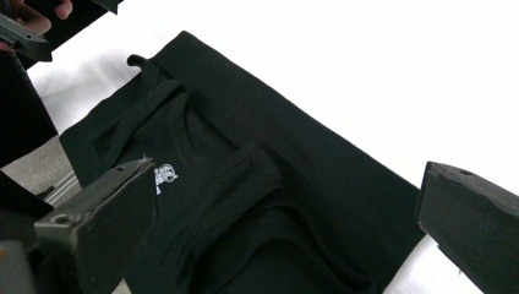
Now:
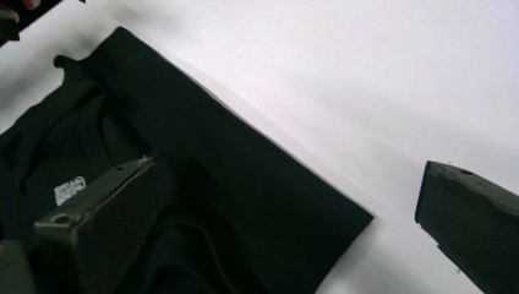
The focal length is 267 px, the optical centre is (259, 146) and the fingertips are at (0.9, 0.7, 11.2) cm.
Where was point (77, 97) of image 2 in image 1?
[167, 93]
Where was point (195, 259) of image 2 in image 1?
[299, 234]
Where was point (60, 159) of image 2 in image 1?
[148, 148]
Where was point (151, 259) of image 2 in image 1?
[254, 234]
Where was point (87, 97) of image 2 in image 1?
[173, 93]
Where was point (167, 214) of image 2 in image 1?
[270, 198]
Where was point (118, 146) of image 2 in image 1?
[204, 139]
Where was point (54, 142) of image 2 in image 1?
[145, 132]
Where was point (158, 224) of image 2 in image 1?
[261, 206]
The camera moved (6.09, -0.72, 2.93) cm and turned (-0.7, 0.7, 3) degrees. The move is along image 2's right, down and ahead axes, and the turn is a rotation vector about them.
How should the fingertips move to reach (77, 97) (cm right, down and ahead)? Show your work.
In image 1: (167, 93)
Lens distortion: small
With the camera's turn undone = (167, 93) rotated by (0.7, -0.7, -3) degrees = (160, 94)
Shift in x = 160 - 77 = 83 px
Pixels from centre = 160 - 259 = -99 px
Depth = (focal length · move right - pixels from centre · move ahead) / shift = (267 · 6.09 - (-99) · 2.93) / 83 = (1626.03 - (-290.07)) / 83 = 1916.1 / 83 = 23.1 cm
Right of the camera ≈ -15.9 cm
Down from the camera ≈ -4.3 cm
From the fingertips = (right, down, depth) - fingertips = (-15.9, -4.3, 23.1) - (0.9, 0.7, 11.2) = (-16.8, -5.0, 11.9) cm
Would the fingertips close on that exact spot? no
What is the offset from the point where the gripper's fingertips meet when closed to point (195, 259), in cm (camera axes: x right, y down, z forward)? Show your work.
In image 1: (299, 234)
Lens distortion: small
With the camera's turn undone = (299, 234) rotated by (0.7, -0.7, -3) degrees = (300, 228)
Shift in x = 300 - 195 = 105 px
Pixels from centre = 300 - 259 = 41 px
Depth = (focal length · move right - pixels from centre · move ahead) / shift = (267 · 6.09 - 41 · 2.93) / 105 = (1626.03 - 120.13) / 105 = 1505.9 / 105 = 14.3 cm
Right of the camera = (x - centre x) · depth / focal length = (195 - 259) · 14.3 / 267 = -3.4 cm
Down from the camera = (y - centre y) · depth / focal length = (259 - 146) · 14.3 / 267 = 6.1 cm
From the fingertips = (right, down, depth) - fingertips = (-3.4, 6.1, 14.3) - (0.9, 0.7, 11.2) = (-4.3, 5.4, 3.1) cm
Would the fingertips close on that exact spot? no
